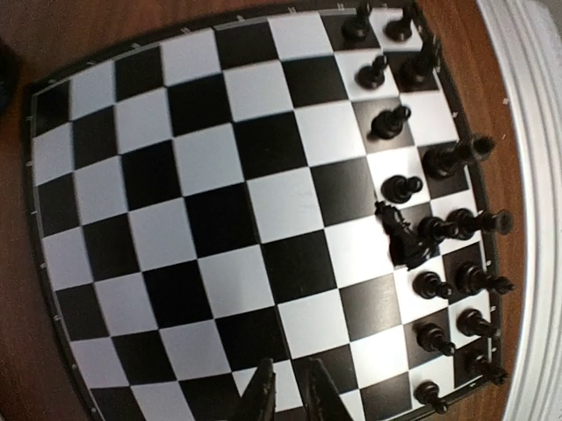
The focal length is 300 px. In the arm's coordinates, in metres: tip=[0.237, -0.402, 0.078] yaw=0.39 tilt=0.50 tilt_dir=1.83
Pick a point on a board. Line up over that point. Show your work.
Board: at (205, 170)
Going straight down, the gripper lands at: (285, 329)
Gap right in the picture ≈ -0.041 m
Gap up in the picture ≈ 0.079 m
Picture right, in the arm's axes = (cos(yaw), sin(yaw)) = (cos(0.39), sin(0.39)) = (0.925, 0.380)
Picture up, in the arm's axes = (-sin(yaw), cos(yaw)) = (-0.380, 0.925)
Move = gap right × picture right + gap up × picture up = -0.041 × (0.925, 0.380) + 0.079 × (-0.380, 0.925) = (-0.068, 0.057) m
New position = tip + move = (0.237, -0.402) + (-0.068, 0.057) = (0.169, -0.345) m
Distance to move = √((-0.068)² + 0.057²) = 0.089 m
Lined up before the move (within 0.02 m)? 0.089 ≥ 0.02, so no
